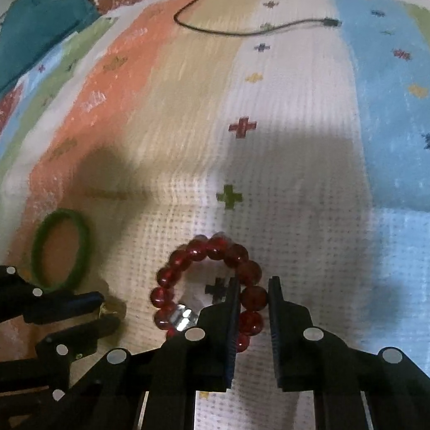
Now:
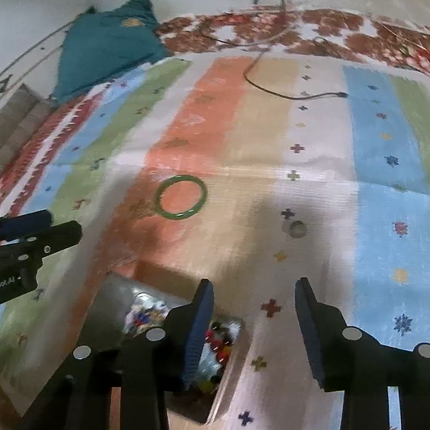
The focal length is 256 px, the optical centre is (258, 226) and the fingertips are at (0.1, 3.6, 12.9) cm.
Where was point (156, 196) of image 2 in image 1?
[37, 249]
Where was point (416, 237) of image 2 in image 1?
out of view
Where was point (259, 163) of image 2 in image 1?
[170, 171]
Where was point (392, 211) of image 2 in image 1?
out of view
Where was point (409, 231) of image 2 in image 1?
out of view
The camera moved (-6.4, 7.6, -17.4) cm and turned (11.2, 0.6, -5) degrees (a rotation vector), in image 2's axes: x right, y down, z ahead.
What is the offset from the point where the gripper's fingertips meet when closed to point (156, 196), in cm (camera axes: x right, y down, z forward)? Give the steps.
Same point in image 1: (37, 249)
Lens distortion: too large to triangulate
Depth by eye: about 33.0 cm
Right of the camera: about -13.9 cm
Down from the camera: about -4.0 cm
From the fingertips = (right, down, depth) - fingertips = (-13.9, -4.0, 33.0) - (0.1, 3.6, 12.9) = (-14.0, -7.6, 20.1) cm
Is that point where the fingertips would close? no
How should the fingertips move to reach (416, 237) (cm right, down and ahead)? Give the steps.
Same point in image 1: out of view, so can't triangulate
Depth by eye: about 26.8 cm
Right of the camera: about 19.3 cm
Down from the camera: about 1.3 cm
From the fingertips = (right, down, depth) - fingertips = (19.3, 1.3, 26.8) - (0.1, 3.6, 12.9) = (19.2, -2.3, 13.9) cm
Is that point where the fingertips would close? no
